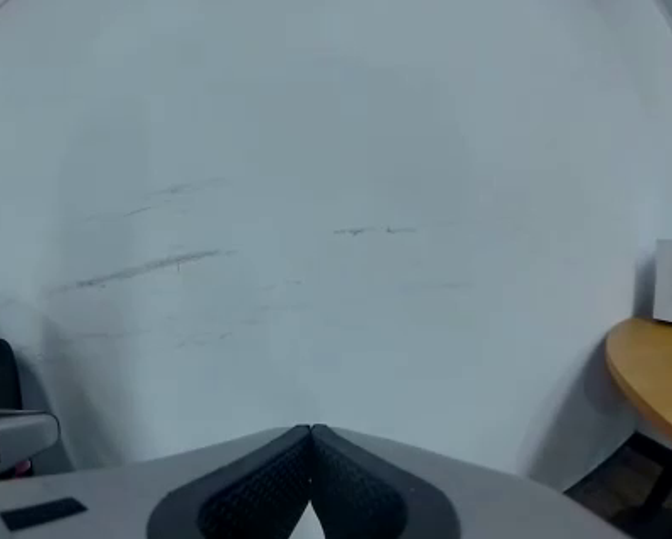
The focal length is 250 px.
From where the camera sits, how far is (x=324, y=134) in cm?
39.4

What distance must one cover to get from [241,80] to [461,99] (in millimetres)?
398

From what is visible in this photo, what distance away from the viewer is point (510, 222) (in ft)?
1.506

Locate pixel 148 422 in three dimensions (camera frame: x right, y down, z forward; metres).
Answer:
(-0.349, 0.276, 0.347)

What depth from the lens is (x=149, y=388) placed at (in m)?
0.349

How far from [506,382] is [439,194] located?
1.387 feet

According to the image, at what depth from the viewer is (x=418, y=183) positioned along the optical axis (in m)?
0.423

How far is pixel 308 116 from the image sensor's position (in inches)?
15.32

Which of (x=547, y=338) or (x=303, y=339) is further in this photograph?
(x=547, y=338)

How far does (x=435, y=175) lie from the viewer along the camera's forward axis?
428mm

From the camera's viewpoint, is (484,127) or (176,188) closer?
(176,188)

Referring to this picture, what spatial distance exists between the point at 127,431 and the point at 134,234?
0.376 metres

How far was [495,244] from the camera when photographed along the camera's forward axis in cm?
45.3

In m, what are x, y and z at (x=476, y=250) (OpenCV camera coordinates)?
(0.258, -0.041, 0.446)

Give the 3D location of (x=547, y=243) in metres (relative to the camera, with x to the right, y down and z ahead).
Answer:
(0.461, -0.070, 0.480)

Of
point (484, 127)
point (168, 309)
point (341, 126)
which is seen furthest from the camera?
point (484, 127)

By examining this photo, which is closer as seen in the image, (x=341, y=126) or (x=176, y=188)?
(x=176, y=188)

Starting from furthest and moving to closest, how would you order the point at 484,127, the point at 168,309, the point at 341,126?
the point at 484,127 → the point at 341,126 → the point at 168,309

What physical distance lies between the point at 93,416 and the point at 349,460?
0.582m

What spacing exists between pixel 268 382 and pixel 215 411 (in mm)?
113

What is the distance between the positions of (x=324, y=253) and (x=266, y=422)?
0.312 m

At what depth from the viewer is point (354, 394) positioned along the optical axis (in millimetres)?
414

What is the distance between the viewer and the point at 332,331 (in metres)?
0.404
